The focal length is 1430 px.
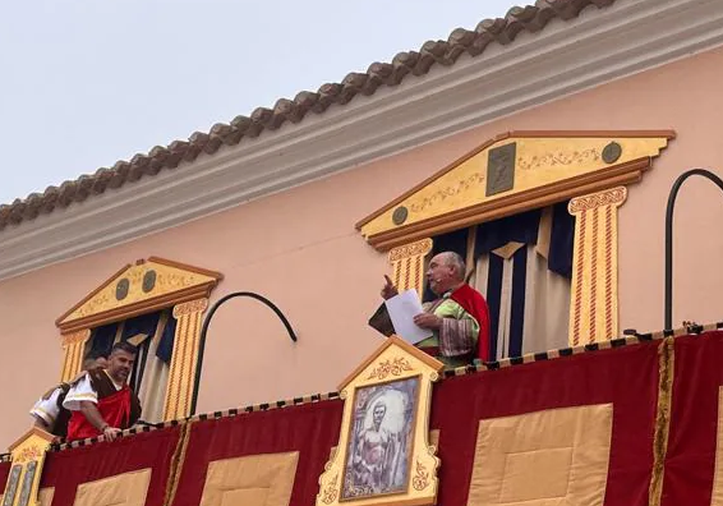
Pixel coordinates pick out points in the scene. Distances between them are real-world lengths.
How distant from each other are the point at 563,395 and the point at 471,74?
3195 millimetres

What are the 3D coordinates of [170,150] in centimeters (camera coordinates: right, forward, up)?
(-149, 1116, 80)

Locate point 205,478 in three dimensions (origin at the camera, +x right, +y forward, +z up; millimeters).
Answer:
(-931, 8515, -1342)

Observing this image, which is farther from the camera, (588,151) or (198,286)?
(198,286)

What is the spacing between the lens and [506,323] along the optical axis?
8955 millimetres

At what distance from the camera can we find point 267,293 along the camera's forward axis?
415 inches

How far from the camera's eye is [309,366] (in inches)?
392

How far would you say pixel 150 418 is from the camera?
36.3 ft

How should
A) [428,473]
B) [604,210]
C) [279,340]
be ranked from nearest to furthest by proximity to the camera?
1. [428,473]
2. [604,210]
3. [279,340]

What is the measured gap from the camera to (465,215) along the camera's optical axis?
30.7 ft

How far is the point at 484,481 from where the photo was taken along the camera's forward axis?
710 cm

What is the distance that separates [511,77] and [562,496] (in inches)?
140

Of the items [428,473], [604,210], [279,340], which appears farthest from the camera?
[279,340]

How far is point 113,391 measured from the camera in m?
10.2

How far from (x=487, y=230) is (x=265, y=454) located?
2.18 meters

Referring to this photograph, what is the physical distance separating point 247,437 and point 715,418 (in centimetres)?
306

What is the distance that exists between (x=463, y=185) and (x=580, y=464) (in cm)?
311

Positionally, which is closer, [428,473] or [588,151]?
[428,473]

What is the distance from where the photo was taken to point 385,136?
10150 millimetres

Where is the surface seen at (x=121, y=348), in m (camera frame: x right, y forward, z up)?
(-1.71, 10.23, -0.68)

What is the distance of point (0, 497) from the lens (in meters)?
9.95

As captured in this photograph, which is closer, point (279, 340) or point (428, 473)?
point (428, 473)

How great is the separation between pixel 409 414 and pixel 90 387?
10.5ft
